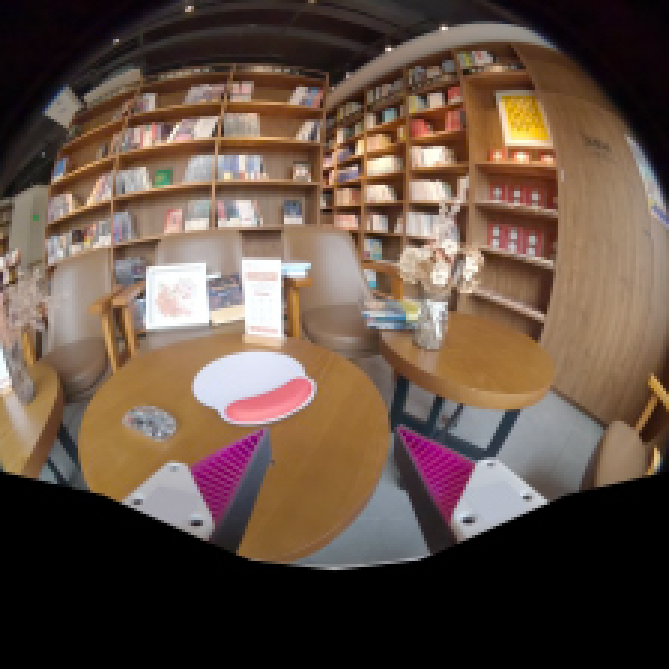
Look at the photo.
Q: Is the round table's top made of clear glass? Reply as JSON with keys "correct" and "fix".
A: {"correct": false, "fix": "The round table's top is brown and looks like wood."}
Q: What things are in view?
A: Bookshelves, books, chairs, wooden tables, dried flowers, a white pad with a red rest, a patterned grey oval object, a framed picture, a sign and gripper jaws.
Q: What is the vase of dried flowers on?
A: The vase of dried flowers is on the smaller wooden table on the right.
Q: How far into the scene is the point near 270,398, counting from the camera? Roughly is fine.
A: 424 mm
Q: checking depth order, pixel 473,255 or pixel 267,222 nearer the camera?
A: Pixel 473,255
